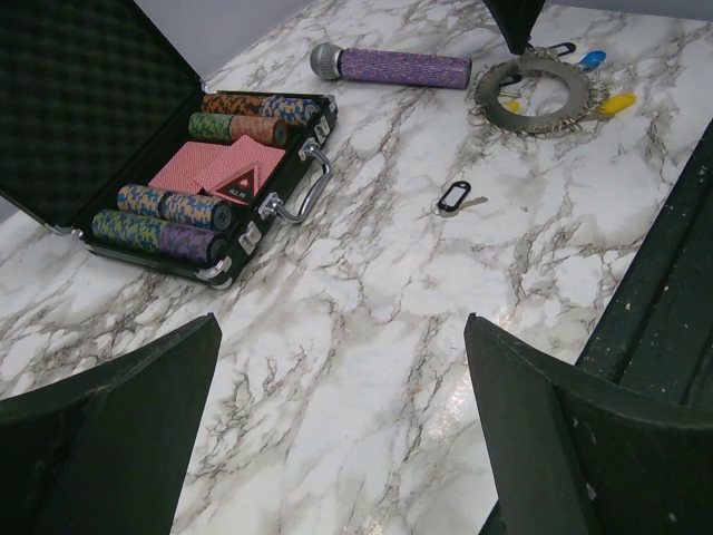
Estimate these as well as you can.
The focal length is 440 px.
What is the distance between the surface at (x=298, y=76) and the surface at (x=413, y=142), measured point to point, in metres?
0.272
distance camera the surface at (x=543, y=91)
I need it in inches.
21.6
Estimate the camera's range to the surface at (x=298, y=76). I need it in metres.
0.691
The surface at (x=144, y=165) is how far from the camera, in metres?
0.563
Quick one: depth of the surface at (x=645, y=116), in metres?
0.486
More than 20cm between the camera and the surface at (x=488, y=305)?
Yes
